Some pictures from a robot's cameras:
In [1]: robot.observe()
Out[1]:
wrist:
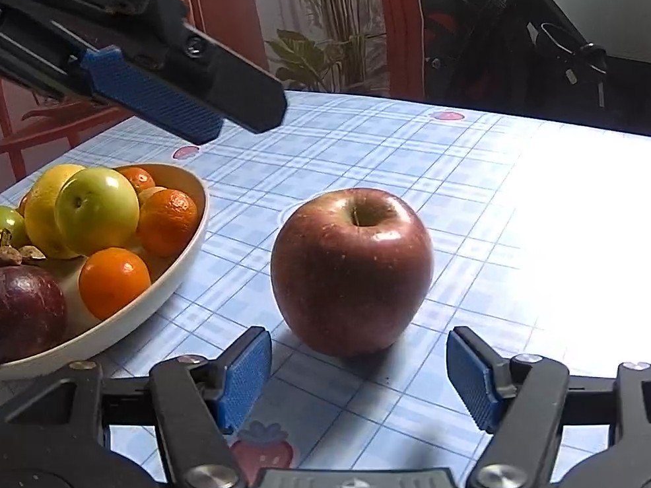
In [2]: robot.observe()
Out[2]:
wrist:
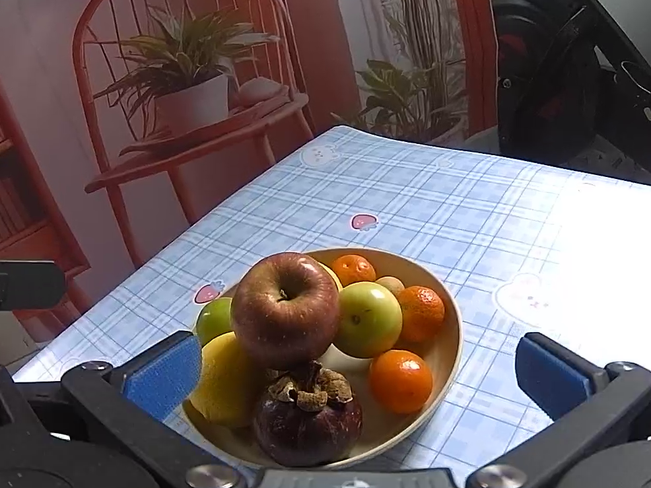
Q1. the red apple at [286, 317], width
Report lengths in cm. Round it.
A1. 6 cm

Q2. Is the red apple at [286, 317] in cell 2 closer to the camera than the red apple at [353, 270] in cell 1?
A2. no

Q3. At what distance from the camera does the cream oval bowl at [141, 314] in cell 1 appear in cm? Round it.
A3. 20 cm

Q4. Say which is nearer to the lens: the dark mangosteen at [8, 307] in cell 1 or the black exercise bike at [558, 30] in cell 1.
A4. the dark mangosteen

